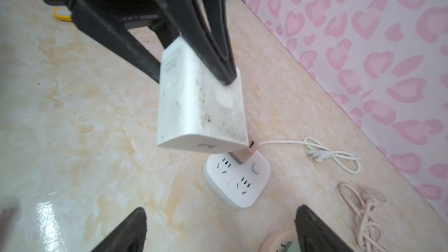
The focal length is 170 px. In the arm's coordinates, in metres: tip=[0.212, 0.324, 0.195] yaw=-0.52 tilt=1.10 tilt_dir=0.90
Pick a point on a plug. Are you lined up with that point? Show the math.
Plug: pixel (201, 105)
Where the gripper would land, going straight down: (183, 236)
Error right in the image: about -0.020 m, after correcting for the viewing angle (in raw pixels, the point is right of the landing spot)
Error up in the image: about 0.041 m
Image right, in the arm's axes = (cos(yaw), sin(yaw)) = (cos(-0.52), sin(-0.52)) = (0.868, -0.497)
Image up, in the arm's axes = (-sin(yaw), cos(yaw)) = (0.497, 0.868)
Move = error right * image right + error up * image up = -0.020 * (0.868, -0.497) + 0.041 * (0.497, 0.868) = (0.003, 0.046) m
New position = tip + move = (0.212, 0.324) + (0.003, 0.046) = (0.215, 0.370) m
Length of the move = sqrt(0.003^2 + 0.046^2) = 0.046 m
Lined up (within 0.02 m)? 0.046 >= 0.02, so no
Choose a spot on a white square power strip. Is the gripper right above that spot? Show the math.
White square power strip: pixel (237, 180)
Where the gripper would land, going straight down: (183, 236)
Error right in the image: about 0.074 m
Error up in the image: about 0.069 m
Image right, in the arm's axes = (cos(yaw), sin(yaw)) = (cos(-0.52), sin(-0.52)) = (0.868, -0.497)
Image up, in the arm's axes = (-sin(yaw), cos(yaw)) = (0.497, 0.868)
Move = error right * image right + error up * image up = 0.074 * (0.868, -0.497) + 0.069 * (0.497, 0.868) = (0.099, 0.023) m
New position = tip + move = (0.212, 0.324) + (0.099, 0.023) = (0.311, 0.347) m
Length of the move = sqrt(0.099^2 + 0.023^2) = 0.102 m
Lined up (within 0.02 m)? 0.102 >= 0.02, so no
